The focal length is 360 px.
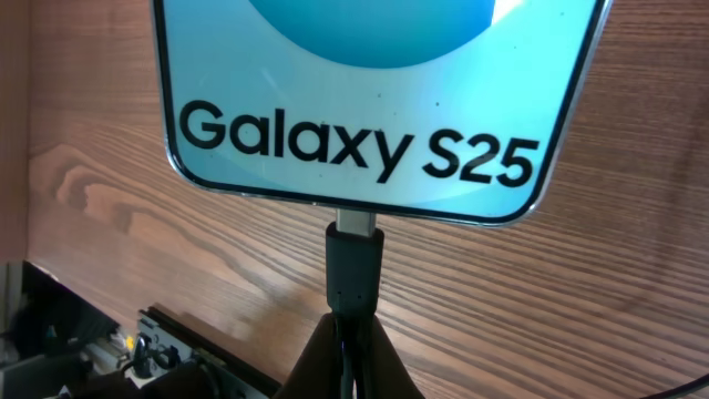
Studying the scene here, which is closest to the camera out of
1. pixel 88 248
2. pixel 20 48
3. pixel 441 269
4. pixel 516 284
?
pixel 516 284

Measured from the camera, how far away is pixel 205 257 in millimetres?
425

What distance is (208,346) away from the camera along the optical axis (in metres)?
0.421

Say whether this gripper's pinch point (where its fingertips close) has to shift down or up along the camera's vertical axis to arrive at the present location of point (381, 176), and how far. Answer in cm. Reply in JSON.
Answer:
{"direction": "up", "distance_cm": 3.9}

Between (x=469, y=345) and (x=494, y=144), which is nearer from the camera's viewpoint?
(x=494, y=144)

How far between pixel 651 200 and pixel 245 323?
37.9 cm

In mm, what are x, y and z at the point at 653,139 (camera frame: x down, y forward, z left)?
(-36, 218, -185)

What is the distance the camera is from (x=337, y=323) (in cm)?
8.5

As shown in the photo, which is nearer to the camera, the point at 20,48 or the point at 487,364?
the point at 487,364

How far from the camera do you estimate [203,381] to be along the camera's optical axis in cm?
38.0

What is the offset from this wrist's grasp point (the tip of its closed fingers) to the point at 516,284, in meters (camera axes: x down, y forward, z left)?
(0.027, 0.165, -0.121)

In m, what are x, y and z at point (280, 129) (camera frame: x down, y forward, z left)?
(-0.012, 0.061, 0.012)

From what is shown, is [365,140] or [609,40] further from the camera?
[609,40]

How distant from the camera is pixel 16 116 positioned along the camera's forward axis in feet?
2.034

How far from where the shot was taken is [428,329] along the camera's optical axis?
0.295 m

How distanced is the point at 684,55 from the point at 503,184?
0.779 feet

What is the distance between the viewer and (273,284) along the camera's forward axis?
1.231 ft

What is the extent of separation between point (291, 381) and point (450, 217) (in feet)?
0.130

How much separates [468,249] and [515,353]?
3.22 inches

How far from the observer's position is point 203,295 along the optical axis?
0.431m

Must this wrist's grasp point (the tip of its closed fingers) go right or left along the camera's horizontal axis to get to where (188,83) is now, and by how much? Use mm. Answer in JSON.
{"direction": "left", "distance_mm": 27}

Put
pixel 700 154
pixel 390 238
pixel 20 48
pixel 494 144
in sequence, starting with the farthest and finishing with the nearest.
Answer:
pixel 20 48
pixel 390 238
pixel 700 154
pixel 494 144

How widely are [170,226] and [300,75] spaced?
1.504 ft

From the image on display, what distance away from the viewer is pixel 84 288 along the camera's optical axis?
1.882 ft

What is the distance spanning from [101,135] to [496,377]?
58.6 cm

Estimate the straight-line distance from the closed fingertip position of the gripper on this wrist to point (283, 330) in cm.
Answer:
30.4

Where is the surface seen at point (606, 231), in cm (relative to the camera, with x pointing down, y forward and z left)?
(2.1, 23.2, -16.6)
